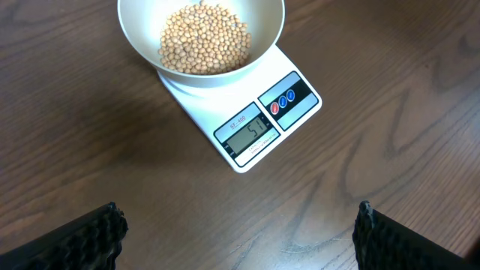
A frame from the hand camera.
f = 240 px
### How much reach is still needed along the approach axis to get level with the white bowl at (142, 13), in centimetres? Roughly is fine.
That'd be 23 cm.

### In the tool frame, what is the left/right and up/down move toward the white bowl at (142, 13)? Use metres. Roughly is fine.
You'd move 0.11 m left and 0.08 m up.

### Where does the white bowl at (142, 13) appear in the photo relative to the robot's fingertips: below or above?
The white bowl at (142, 13) appears above the robot's fingertips in the photo.

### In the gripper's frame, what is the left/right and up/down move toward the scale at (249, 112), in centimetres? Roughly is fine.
Move 1 cm right and 4 cm down.

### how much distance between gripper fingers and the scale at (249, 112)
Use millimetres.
I estimate 219 mm.

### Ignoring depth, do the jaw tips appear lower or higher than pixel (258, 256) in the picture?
In the picture, the jaw tips appear higher than pixel (258, 256).

